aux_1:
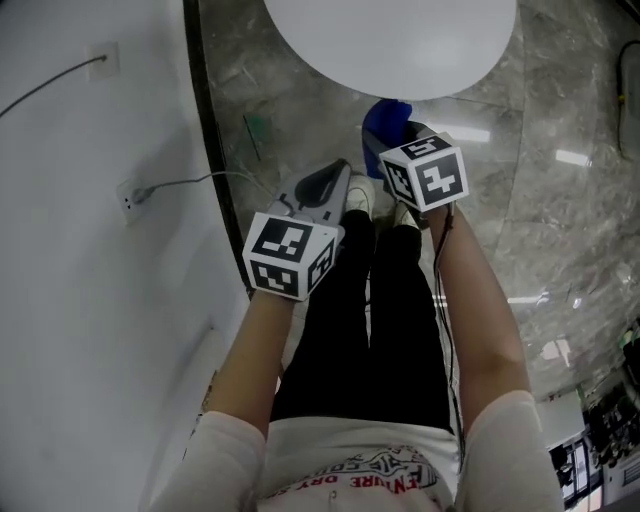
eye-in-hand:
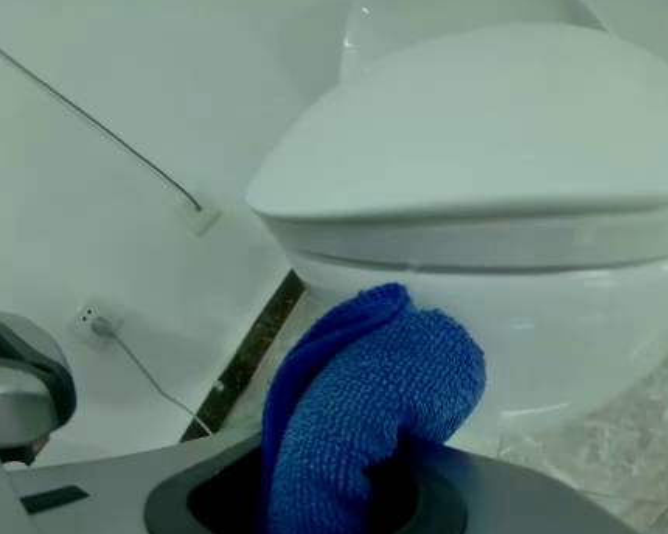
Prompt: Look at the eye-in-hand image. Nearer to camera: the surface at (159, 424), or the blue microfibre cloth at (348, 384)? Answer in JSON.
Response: {"result": "blue microfibre cloth at (348, 384)"}

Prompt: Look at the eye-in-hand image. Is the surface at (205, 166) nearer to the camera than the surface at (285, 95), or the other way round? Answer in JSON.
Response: {"result": "surface at (205, 166)"}

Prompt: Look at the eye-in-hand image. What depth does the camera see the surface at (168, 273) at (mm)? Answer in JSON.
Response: {"result_mm": 466}

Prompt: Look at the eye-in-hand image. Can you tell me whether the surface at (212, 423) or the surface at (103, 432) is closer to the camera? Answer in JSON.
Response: {"result": "surface at (103, 432)"}

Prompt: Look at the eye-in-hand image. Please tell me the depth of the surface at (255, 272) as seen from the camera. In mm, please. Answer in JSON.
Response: {"result_mm": 650}

